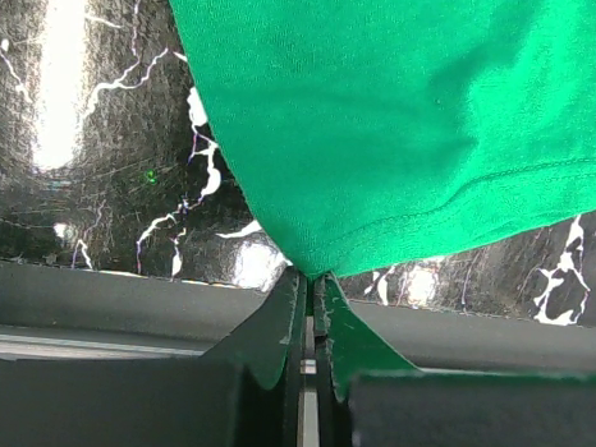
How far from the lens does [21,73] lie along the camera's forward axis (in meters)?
0.145

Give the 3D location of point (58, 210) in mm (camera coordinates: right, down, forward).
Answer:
(-76, -4, 161)

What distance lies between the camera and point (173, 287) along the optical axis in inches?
7.36

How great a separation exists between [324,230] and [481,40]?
8.2cm

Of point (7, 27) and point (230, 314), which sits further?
point (230, 314)

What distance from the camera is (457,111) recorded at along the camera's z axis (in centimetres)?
16.6

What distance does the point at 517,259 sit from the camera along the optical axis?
20.3 cm

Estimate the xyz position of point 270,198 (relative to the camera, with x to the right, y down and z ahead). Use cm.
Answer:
(-0.9, -0.8, 16.5)

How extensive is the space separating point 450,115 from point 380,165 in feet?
0.098

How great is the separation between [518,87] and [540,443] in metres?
0.163

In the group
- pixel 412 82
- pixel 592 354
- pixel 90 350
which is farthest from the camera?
pixel 592 354

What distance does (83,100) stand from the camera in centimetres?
15.1

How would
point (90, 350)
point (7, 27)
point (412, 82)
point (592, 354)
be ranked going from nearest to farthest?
point (7, 27)
point (412, 82)
point (90, 350)
point (592, 354)

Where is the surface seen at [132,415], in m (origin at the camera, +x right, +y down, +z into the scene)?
(-0.011, 0.012, 0.032)

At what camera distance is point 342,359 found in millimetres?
85

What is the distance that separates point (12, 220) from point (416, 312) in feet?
0.498

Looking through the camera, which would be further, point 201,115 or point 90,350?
point 90,350

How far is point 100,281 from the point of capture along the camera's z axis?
0.179 metres

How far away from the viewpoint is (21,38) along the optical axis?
5.59 inches

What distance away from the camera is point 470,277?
202 mm

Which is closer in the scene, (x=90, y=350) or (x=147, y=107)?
(x=147, y=107)

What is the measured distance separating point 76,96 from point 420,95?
108 millimetres

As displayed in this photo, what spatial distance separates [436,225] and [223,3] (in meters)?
0.104
